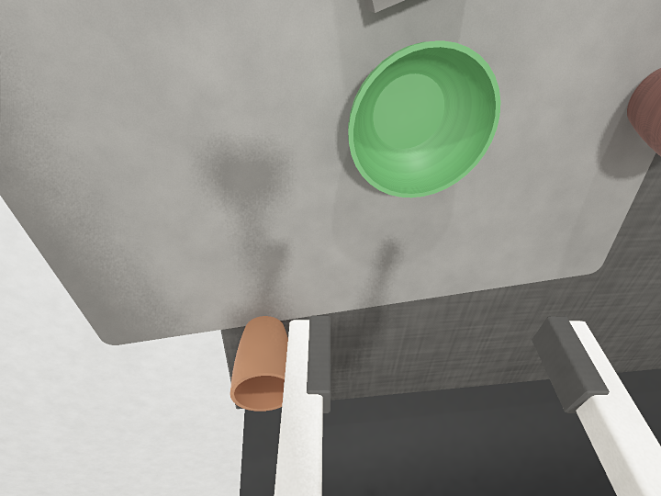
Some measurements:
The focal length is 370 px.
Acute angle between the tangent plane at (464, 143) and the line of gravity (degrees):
26
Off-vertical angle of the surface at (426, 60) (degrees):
40
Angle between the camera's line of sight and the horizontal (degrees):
53
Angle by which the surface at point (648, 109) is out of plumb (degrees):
15
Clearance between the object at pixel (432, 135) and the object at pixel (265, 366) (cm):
16.3
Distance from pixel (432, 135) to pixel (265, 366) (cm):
21.7
